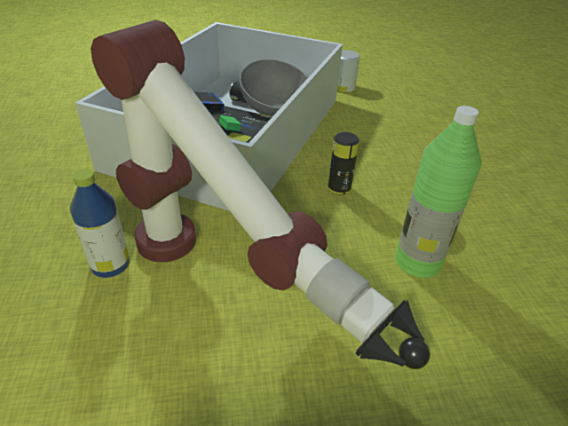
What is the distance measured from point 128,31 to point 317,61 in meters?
0.797

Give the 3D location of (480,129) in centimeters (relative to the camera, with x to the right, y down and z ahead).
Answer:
(55.1, -23.5, 125.1)

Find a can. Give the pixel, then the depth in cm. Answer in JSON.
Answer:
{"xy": [348, 71], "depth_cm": 135.0}

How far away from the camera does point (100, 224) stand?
711 mm

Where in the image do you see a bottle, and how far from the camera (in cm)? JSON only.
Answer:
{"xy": [98, 226], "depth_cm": 71.2}

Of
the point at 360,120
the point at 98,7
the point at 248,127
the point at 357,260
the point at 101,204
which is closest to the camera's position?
the point at 101,204

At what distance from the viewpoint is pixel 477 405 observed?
62.9 centimetres

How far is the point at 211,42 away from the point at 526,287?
3.504 feet

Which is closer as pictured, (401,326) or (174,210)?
(401,326)

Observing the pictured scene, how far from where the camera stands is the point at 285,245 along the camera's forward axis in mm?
631

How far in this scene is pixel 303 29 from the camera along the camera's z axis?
1852mm

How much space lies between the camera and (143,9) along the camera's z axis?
1987 mm

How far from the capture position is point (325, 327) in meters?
0.721

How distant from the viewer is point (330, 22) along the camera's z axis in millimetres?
1939

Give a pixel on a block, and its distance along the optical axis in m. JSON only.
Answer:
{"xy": [230, 123], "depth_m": 1.015}

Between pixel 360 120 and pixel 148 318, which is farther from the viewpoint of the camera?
pixel 360 120

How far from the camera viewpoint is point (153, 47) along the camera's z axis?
0.591m

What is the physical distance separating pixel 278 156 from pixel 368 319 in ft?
1.605

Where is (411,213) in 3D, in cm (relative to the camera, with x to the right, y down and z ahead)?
(21.6, 0.1, 75.7)

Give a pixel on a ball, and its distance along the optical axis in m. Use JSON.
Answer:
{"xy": [414, 352], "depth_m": 0.560}

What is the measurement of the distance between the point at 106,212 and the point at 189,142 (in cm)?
20.3
